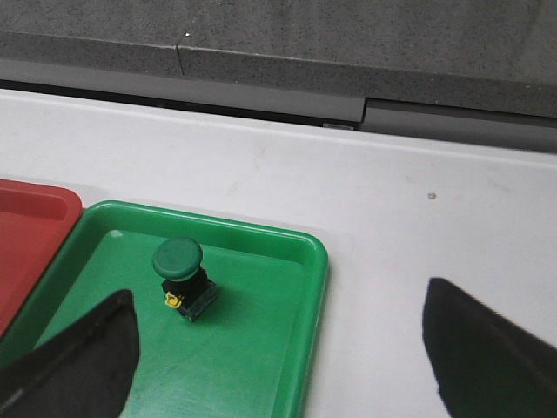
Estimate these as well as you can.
To line the gripper up with the green tray near column 238, row 361, it needs to move 3.5 cm left.
The horizontal offset in the image from the tool tip to the red tray near column 39, row 213 is 25.8 cm left.
To center on the green button near column 177, row 259, the arm must translate left.
In the end effector frame, the vertical misalignment between the approach axis and the green tray near column 238, row 361 is 18.1 cm down.
